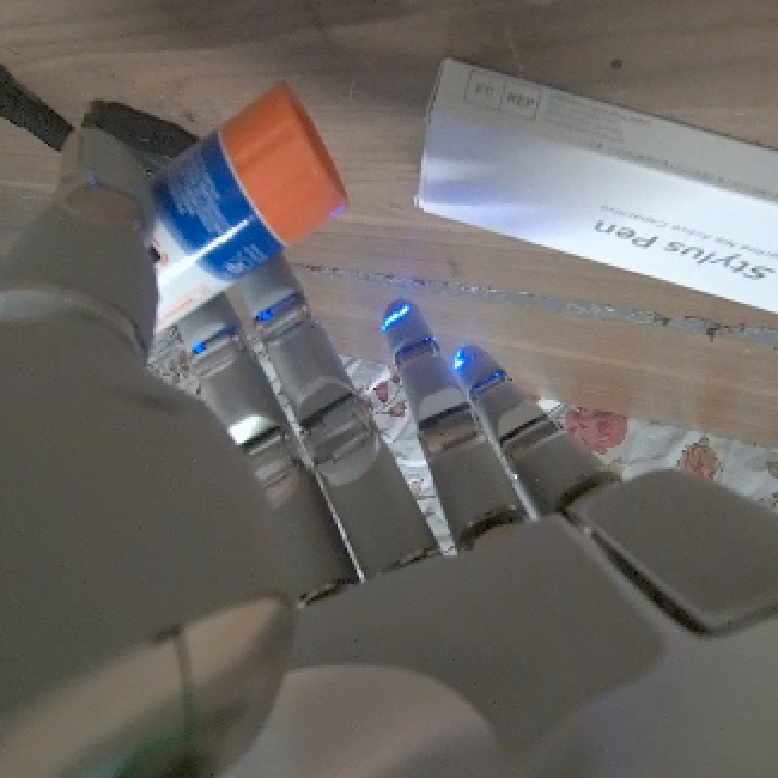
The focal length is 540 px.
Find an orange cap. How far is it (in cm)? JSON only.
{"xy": [276, 152], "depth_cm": 11.3}
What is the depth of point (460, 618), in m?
0.063
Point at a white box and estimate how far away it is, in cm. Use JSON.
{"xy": [563, 171], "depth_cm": 16.5}
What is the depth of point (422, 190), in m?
0.195
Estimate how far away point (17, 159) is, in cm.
33.5
